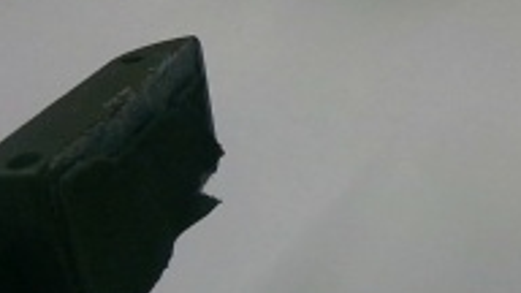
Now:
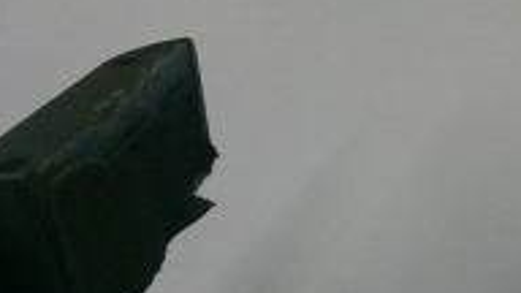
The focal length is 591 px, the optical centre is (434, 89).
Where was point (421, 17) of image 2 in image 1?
[441, 53]
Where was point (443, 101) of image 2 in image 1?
[462, 132]
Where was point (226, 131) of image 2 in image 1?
[256, 158]
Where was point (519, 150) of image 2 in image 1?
out of view
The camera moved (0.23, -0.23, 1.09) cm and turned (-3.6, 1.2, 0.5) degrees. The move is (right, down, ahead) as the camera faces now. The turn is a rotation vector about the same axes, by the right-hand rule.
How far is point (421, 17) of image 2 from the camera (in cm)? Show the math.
Match in image 1: (441, 53)
Lens distortion: small
Without the rotation = (441, 53) rotated by (3.6, -1.2, -0.5) degrees = (428, 16)
Shift in x = 428 - 421 = 7 px, too small to triangulate
Depth ≈ 22.3 cm
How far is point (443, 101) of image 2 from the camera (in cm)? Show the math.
Match in image 1: (462, 132)
Lens distortion: small
Without the rotation = (462, 132) rotated by (3.6, -1.2, -0.5) degrees = (450, 95)
Shift in x = 450 - 443 = 7 px, too small to triangulate
Depth ≈ 19.0 cm
